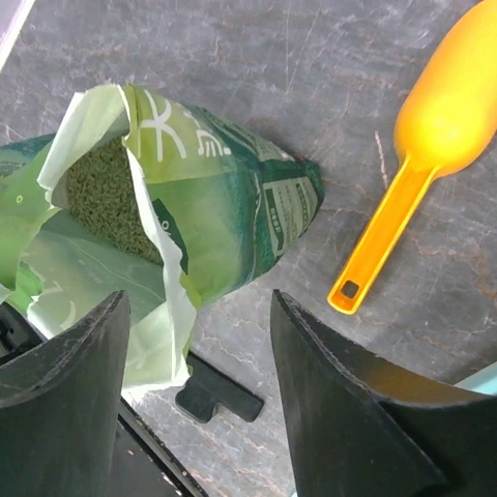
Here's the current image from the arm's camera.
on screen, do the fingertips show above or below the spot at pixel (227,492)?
In the photo, the fingertips are above the spot at pixel (227,492).

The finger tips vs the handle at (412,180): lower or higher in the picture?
The finger tips are lower in the picture.

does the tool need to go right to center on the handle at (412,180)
yes

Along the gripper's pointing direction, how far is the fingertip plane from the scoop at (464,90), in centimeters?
Something like 16.5 centimeters.

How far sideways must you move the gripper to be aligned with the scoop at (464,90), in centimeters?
About 16.2 centimeters right, I think.

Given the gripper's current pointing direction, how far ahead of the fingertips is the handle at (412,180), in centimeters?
About 15.2 centimeters, forward only.

